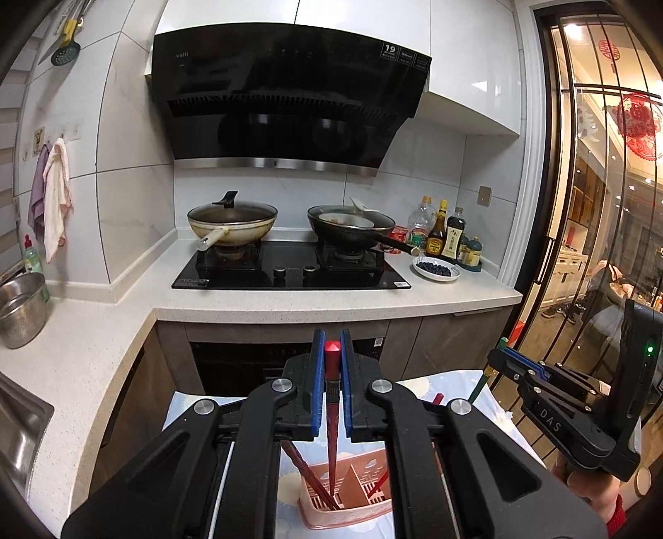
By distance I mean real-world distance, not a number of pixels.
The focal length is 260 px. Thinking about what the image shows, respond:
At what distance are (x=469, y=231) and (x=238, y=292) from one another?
44.91 inches

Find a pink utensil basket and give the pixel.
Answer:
[356,511]

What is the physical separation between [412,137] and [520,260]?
0.77 metres

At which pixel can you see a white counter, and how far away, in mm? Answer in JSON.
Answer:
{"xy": [290, 298], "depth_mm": 696}

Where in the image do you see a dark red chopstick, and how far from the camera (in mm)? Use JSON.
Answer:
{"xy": [304, 472], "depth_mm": 192}

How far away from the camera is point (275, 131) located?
33.86 inches

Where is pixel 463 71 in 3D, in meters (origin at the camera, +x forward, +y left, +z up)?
(0.633, -0.487, 0.730)

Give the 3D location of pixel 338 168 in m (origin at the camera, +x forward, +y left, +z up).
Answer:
(1.042, -0.029, 0.435)

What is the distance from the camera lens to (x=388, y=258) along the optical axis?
1080 millimetres

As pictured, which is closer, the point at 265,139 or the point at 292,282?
the point at 292,282

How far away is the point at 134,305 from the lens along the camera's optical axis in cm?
53.3

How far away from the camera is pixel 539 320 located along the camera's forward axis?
208.9 cm

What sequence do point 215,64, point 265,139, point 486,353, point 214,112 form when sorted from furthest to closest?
1. point 486,353
2. point 265,139
3. point 214,112
4. point 215,64

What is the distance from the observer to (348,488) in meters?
0.23

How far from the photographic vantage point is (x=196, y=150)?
84.5 cm

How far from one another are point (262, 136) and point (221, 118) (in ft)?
0.60

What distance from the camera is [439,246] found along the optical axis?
1.10 metres

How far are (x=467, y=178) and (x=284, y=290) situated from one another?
113.0cm

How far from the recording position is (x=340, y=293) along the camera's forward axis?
74.9 cm

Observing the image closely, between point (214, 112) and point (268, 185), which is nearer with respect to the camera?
point (214, 112)
